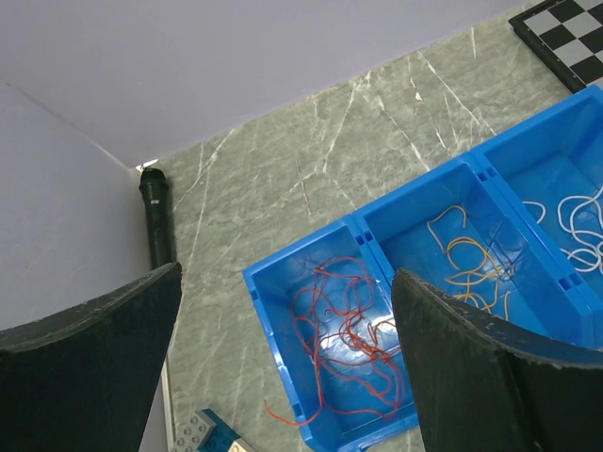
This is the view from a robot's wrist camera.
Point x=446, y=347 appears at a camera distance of 3.6 inches.
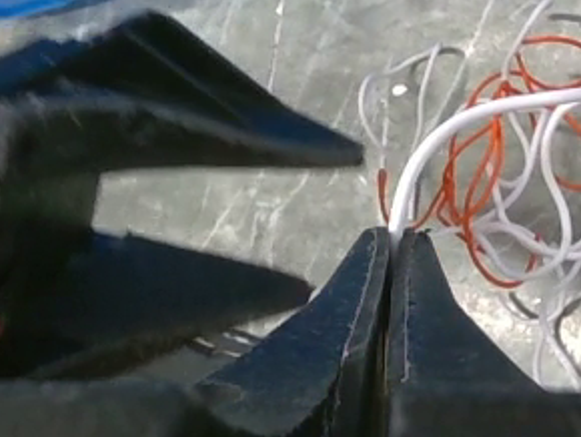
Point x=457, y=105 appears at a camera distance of 13.3 inches.
